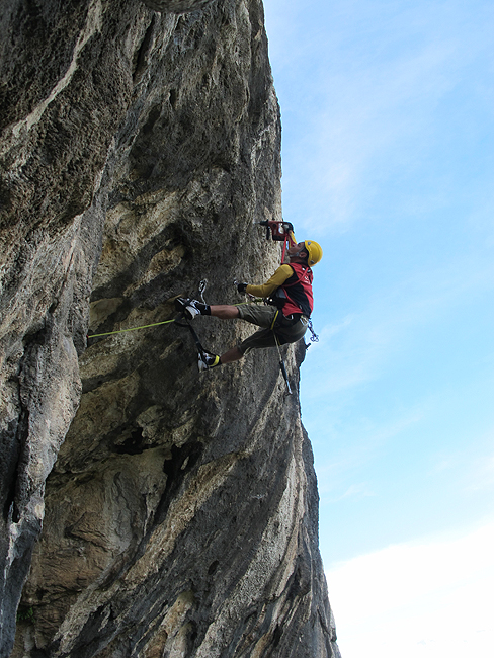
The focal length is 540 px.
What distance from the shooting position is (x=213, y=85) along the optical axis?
5445mm

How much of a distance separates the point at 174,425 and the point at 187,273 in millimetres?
2109

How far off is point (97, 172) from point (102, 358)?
3.29 metres

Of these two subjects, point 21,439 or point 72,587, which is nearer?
point 21,439

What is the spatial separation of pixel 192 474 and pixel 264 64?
5486mm

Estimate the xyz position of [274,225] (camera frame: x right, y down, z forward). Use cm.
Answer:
(38, -143, 749)

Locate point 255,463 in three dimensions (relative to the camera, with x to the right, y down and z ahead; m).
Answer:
(0.13, 2.10, 8.51)

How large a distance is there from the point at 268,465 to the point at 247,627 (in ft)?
10.5

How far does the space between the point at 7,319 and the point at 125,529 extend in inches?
186

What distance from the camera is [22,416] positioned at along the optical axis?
401cm

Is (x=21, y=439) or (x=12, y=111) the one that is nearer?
(x=12, y=111)

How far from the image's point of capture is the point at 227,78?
562 centimetres

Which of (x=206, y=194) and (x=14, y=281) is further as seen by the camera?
(x=206, y=194)

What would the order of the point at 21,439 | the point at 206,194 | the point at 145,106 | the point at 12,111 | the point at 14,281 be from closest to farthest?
the point at 12,111, the point at 14,281, the point at 21,439, the point at 145,106, the point at 206,194

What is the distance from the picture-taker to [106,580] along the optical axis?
726 centimetres

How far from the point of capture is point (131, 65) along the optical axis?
11.9 feet

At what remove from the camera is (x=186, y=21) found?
466 cm

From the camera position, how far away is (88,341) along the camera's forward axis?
622 centimetres

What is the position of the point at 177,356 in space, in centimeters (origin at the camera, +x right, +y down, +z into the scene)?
(-86, 34, 673)

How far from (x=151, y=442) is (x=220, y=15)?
5172mm

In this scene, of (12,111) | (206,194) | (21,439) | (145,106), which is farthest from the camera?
(206,194)

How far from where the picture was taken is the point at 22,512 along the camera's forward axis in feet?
13.1

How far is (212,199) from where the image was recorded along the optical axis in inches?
237
